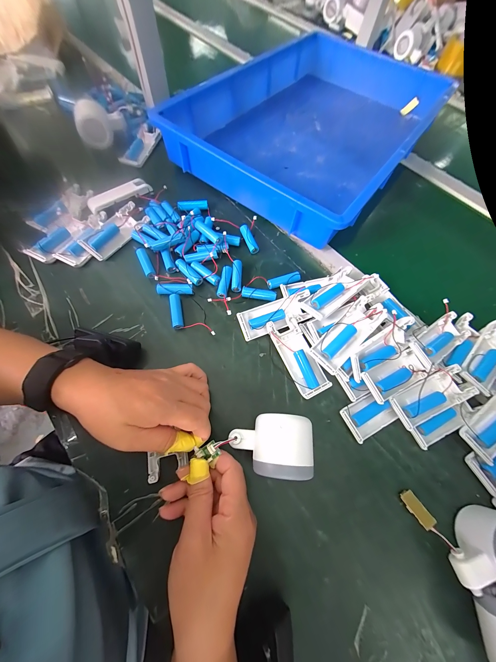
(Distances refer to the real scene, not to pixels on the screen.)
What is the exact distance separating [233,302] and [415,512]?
0.313 meters

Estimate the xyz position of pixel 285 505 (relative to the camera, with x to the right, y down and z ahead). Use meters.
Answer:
(0.039, 0.184, 0.240)

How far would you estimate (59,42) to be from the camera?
0.510 meters

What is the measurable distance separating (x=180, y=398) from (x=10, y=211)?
1.434 ft

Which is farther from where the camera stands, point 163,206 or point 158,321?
point 163,206

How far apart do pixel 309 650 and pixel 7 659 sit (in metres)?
0.226

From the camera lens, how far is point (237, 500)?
19.3cm

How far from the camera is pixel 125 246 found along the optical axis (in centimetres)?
35.9

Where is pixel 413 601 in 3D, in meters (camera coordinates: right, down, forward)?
(0.157, 0.256, 0.215)

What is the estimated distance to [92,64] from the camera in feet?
1.728

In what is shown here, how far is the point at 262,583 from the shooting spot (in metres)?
0.213

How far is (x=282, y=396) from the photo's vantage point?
281mm

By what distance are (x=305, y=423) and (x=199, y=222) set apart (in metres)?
0.323

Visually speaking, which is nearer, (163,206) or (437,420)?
(437,420)

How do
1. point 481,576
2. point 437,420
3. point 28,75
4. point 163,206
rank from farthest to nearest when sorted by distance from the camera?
point 28,75 > point 163,206 > point 437,420 > point 481,576

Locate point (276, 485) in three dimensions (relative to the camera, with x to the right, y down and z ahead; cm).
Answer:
(3.1, 16.8, 24.7)

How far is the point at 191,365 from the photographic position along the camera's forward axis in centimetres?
27.1

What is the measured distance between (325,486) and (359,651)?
0.122m

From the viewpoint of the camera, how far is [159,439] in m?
0.204

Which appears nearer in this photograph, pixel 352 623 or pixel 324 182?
pixel 352 623

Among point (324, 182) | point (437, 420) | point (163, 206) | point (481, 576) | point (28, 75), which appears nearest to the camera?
point (481, 576)

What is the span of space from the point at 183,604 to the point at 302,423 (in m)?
0.154

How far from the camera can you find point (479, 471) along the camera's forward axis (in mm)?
253
